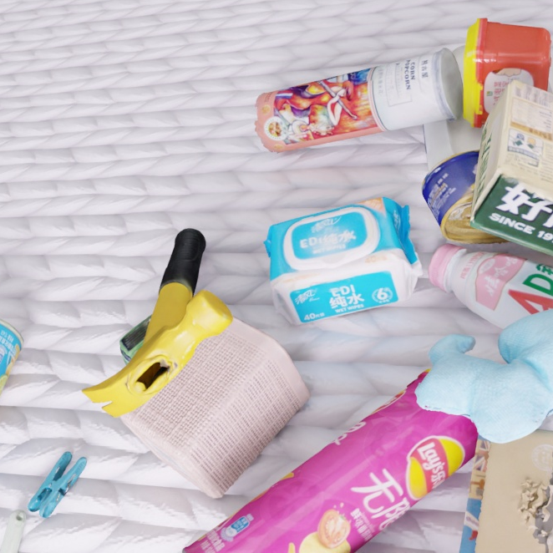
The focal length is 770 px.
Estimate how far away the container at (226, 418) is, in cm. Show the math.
Edges: (164, 462), (281, 345)
Actual size across the view ≈ 12.9 cm
Size in pixels = sqrt((281 - 164)^2 + (462 - 345)^2) = 165 px
Depth = focal length * actual size / size in pixels = 770 * 12.9 / 165 = 60.2 cm
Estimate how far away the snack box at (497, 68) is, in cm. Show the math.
Edges: (480, 18), (480, 127)
Actual size across the view ≈ 10.6 cm
Size in pixels = 127 - 18 = 109 px
Depth = focal length * actual size / size in pixels = 770 * 10.6 / 109 = 74.9 cm
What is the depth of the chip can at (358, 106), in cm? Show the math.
Edges: (255, 122), (462, 83)
Actual size across the view ≈ 22.2 cm
Size in pixels = sqrt((462 - 255)^2 + (122 - 83)^2) = 211 px
Depth = focal length * actual size / size in pixels = 770 * 22.2 / 211 = 81.0 cm
